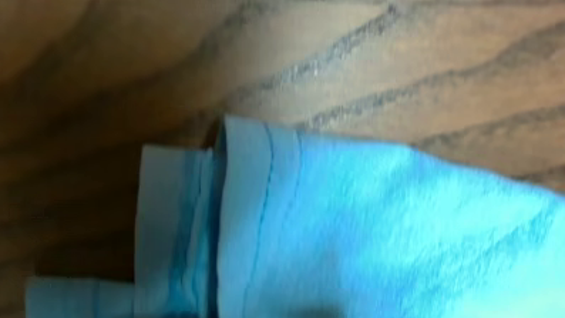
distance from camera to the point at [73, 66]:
9.8 centimeters.
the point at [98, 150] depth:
10.1 centimeters.
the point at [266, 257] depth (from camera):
10.4 centimeters.
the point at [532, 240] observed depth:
11.2 centimeters.
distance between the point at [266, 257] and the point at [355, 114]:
3.9 centimeters.
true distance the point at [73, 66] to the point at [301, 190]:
5.5 centimeters.
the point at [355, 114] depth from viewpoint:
10.8 centimeters.
